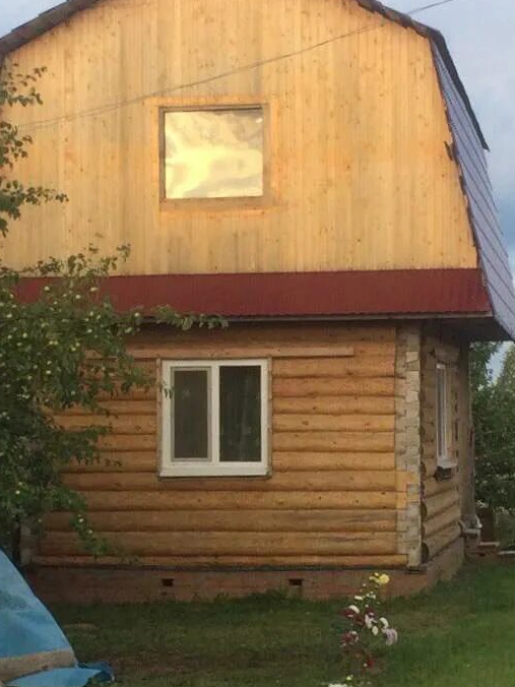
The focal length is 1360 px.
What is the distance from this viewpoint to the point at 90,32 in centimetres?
1596

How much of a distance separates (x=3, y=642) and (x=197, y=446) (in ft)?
17.8

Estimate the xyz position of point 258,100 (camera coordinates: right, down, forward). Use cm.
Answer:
(1, -278, 1562)

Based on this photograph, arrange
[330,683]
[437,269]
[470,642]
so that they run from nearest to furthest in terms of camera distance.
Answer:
[330,683], [470,642], [437,269]

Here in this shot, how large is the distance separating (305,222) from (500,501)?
13.9m

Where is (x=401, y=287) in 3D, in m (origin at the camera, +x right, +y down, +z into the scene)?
(1.57, -0.61, 14.86)

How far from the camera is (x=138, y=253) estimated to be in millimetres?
15491

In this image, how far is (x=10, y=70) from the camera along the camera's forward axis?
1591 cm

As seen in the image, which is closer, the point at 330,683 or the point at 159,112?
the point at 330,683

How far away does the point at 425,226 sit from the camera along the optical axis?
15.1m

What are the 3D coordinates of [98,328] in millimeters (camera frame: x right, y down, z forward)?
(-1302, -120, 11089)

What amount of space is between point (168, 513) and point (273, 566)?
4.41 ft

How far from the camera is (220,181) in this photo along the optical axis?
15.6 metres

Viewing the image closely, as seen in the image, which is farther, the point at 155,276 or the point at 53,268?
the point at 155,276

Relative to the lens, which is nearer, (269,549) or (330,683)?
(330,683)

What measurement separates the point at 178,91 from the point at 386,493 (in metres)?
5.18

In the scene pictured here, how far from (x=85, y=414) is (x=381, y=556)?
12.2ft

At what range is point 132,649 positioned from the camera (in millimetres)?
12070

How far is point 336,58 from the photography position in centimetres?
1553

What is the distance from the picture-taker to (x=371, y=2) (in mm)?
15372

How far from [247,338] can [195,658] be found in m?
4.70

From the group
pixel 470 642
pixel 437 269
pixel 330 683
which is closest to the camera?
pixel 330 683

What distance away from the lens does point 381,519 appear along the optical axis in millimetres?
15168
